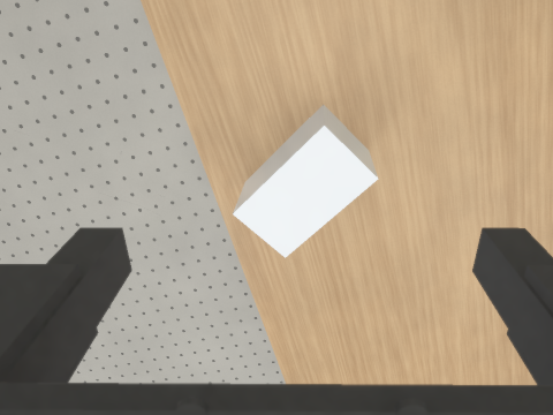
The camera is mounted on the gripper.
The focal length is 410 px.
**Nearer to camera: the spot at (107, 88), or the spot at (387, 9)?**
spot at (387, 9)

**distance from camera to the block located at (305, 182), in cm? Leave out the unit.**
18.5

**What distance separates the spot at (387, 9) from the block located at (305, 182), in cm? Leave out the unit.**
8.7

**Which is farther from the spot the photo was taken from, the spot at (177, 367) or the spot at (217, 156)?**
spot at (177, 367)

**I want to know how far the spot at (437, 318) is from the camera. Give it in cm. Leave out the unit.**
26.2

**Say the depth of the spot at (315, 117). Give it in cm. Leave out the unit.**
20.1

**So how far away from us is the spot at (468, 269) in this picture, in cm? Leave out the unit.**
24.3

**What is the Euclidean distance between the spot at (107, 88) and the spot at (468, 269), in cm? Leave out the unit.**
22.6

